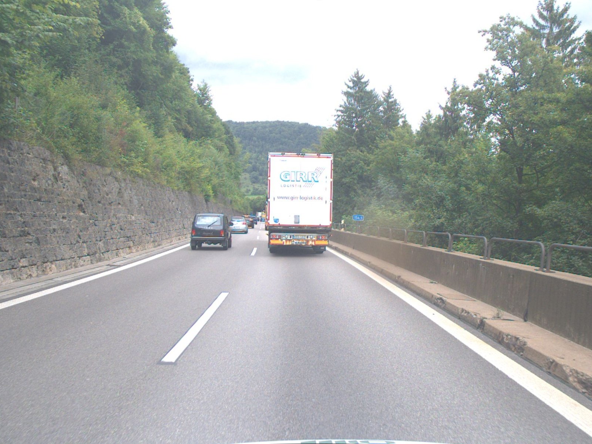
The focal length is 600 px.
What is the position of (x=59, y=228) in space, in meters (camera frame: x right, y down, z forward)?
(-6.30, 0.15, 16.13)

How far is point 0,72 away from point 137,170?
47.1ft

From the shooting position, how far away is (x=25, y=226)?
556 inches

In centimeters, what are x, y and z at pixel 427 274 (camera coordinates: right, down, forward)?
(328, 125, 1475)

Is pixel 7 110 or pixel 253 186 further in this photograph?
pixel 253 186

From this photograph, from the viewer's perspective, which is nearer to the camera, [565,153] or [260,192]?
[565,153]

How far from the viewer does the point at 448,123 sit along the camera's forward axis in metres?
42.8

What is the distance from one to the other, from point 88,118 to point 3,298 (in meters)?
10.4

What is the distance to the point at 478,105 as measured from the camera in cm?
2465

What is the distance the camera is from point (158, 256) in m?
22.8

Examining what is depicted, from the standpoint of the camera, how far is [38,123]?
17119 mm

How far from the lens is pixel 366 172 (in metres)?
72.5

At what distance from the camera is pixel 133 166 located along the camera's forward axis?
2678cm

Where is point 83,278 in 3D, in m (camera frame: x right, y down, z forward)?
(-5.18, 1.31, 14.77)

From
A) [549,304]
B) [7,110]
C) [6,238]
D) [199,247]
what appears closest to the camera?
[549,304]

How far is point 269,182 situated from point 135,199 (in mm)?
6765

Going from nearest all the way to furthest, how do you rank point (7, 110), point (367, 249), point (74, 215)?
point (7, 110) → point (74, 215) → point (367, 249)

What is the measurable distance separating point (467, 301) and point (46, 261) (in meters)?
10.2

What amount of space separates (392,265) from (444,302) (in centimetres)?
733

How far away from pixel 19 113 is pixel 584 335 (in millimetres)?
13762

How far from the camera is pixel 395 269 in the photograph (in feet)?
53.7

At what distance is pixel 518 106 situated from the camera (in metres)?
22.7

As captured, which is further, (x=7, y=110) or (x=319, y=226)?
(x=319, y=226)
